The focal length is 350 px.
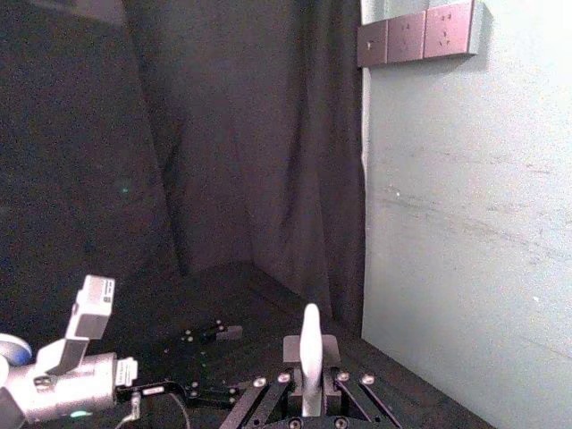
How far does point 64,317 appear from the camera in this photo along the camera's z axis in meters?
0.747

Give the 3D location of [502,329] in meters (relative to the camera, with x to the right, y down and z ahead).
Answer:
(0.453, 0.238, 0.727)

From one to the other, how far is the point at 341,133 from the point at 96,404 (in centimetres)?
73.6

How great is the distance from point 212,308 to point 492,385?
640 mm

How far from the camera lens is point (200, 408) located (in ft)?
1.622

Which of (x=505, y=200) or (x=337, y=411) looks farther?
(x=505, y=200)

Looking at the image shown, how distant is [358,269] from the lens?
3.226ft

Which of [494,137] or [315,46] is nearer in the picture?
[494,137]

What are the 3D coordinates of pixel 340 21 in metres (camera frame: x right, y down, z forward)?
(0.125, -0.445, 0.801)

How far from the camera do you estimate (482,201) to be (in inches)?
27.81

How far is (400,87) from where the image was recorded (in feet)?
2.613

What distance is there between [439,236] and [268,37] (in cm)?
59.0

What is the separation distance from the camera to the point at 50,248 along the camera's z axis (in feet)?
2.323

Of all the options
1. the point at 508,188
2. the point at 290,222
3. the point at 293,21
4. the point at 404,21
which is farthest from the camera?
the point at 290,222

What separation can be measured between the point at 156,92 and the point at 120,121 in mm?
95

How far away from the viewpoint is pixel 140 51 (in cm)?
68.9

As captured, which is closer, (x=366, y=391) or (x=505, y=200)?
(x=366, y=391)

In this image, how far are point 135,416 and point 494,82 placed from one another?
757mm

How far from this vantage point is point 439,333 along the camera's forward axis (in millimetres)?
856

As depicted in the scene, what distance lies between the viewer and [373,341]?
3.463 ft

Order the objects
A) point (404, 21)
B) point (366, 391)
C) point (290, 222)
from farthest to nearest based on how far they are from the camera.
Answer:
point (290, 222) > point (404, 21) > point (366, 391)

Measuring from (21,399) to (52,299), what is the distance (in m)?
0.458

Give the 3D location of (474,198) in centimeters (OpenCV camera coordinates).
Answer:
(38.7, -3.4, 71.7)
